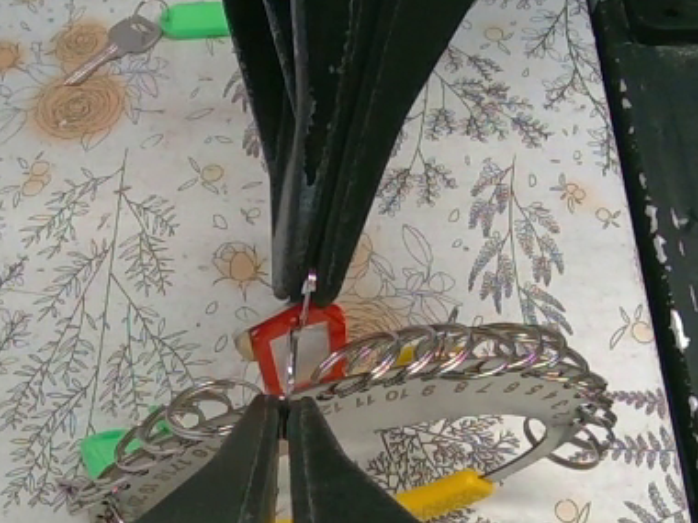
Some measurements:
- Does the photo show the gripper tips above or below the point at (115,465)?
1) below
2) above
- 2) above
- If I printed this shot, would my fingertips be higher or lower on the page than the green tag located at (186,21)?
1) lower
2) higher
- 1) lower
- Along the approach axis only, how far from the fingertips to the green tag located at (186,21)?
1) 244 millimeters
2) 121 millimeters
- 1) 244 millimeters
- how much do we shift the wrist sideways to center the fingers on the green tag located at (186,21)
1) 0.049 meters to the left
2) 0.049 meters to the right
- 1) 0.049 meters to the left
